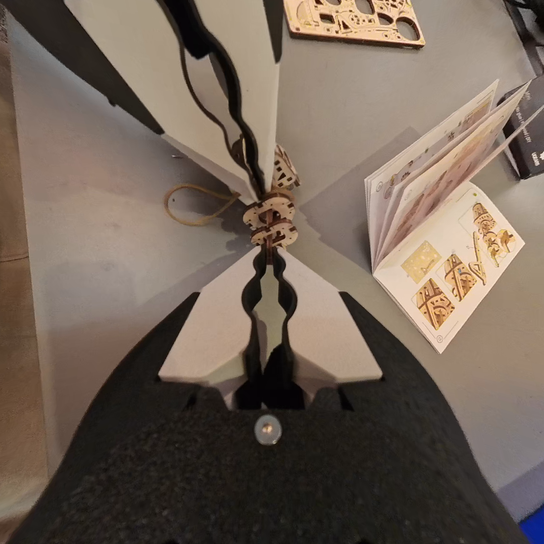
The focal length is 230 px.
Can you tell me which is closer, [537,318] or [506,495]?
[506,495]

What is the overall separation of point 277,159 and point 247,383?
15.3 centimetres

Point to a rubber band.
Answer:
[200,206]

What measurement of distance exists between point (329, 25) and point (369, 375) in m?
0.340

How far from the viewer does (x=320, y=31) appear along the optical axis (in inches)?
9.28

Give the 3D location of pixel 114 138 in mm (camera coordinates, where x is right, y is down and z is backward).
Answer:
(-124, -105, -179)

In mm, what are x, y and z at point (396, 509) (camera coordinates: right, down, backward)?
(22, 41, -39)

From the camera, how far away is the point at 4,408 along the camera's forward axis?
6.94 inches

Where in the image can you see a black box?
[527, 132]

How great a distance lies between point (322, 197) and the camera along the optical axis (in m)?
0.208

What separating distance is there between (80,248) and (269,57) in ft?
0.544

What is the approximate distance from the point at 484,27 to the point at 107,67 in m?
0.480

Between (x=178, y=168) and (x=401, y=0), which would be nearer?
(x=178, y=168)

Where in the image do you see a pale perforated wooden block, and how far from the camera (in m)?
[284, 170], 0.148 m

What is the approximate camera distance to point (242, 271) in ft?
0.356

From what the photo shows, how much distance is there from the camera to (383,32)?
0.256 metres

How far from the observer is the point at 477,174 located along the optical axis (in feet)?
0.824

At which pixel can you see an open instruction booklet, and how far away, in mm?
(441, 235), 223 mm

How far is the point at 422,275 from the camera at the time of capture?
21.1 centimetres

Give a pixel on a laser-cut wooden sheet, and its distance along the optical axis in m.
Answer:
(353,20), 0.250 m

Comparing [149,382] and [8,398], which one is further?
[8,398]

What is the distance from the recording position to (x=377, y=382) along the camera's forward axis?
63mm
